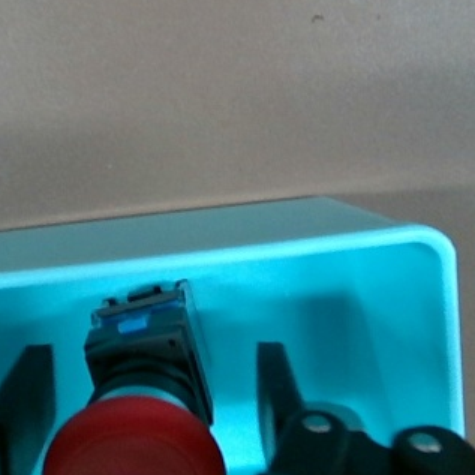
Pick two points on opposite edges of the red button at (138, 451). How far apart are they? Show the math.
Real size ≈ 3.4 cm
Edge pixels: (48, 451), (219, 451)
Size in pixels = 219 − 48 = 171 px
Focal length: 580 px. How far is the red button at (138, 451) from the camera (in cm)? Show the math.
Depth = focal length × real size / size in pixels = 580 × 3.4 / 171 = 11.5 cm
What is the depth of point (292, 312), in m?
0.191
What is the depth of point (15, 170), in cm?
18.7
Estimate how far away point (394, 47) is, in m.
0.182
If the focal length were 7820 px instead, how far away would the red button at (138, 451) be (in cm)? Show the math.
Depth = focal length × real size / size in pixels = 7820 × 3.4 / 171 = 155.5 cm
